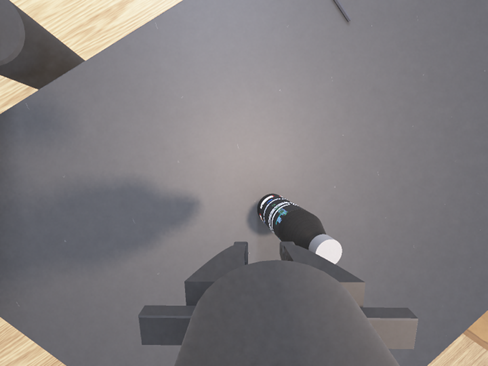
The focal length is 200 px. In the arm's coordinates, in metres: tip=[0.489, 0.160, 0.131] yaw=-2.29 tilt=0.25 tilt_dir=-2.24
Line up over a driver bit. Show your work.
Driver bit: at (342, 10)
Going straight down, the gripper lands at: (225, 190)
Offset right in the image ≈ 0.202 m
Offset up in the image ≈ 0.291 m
Image right, in the arm's axes = (cos(yaw), sin(yaw)) = (cos(-2.29), sin(-2.29)) = (-0.659, -0.752)
Image up, in the arm's axes = (-sin(yaw), cos(yaw)) = (0.752, -0.659)
Move = offset right × image right + offset up × image up = 0.202 × (-0.659, -0.752) + 0.291 × (0.752, -0.659) = (0.086, -0.344) m
Target = tip + move = (0.489, 0.160) + (0.086, -0.344) = (0.575, -0.184) m
Distance to move = √(0.086² + (-0.344)²) = 0.355 m
Already lined up (within 0.02 m)? 0.355 ≥ 0.02, so no
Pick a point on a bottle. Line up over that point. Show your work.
Bottle: at (297, 226)
Going straight down, the gripper lands at: (225, 190)
Offset right in the image ≈ 0.067 m
Offset up in the image ≈ -0.022 m
Image right, in the arm's axes = (cos(yaw), sin(yaw)) = (cos(-2.29), sin(-2.29)) = (-0.659, -0.752)
Image up, in the arm's axes = (-sin(yaw), cos(yaw)) = (0.752, -0.659)
Move = offset right × image right + offset up × image up = 0.067 × (-0.659, -0.752) + (-0.022) × (0.752, -0.659) = (-0.061, -0.036) m
Target = tip + move = (0.489, 0.160) + (-0.061, -0.036) = (0.428, 0.124) m
Distance to move = √((-0.061)² + (-0.036)²) = 0.071 m
Already lined up (within 0.02 m)? 0.071 ≥ 0.02, so no
